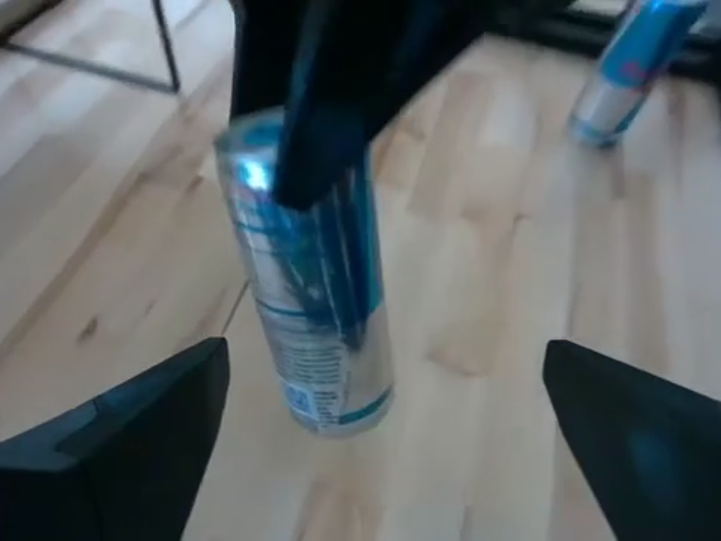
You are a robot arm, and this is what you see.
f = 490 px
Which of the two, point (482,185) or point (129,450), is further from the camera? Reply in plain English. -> point (482,185)
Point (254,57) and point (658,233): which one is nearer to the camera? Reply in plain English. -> That would be point (254,57).
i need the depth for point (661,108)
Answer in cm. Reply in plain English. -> The camera is 51.5 centimetres from point (661,108).
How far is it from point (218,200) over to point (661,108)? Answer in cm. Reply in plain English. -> Just about 45.9 centimetres.
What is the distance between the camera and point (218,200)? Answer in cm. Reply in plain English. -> 39.2 centimetres, roughly.
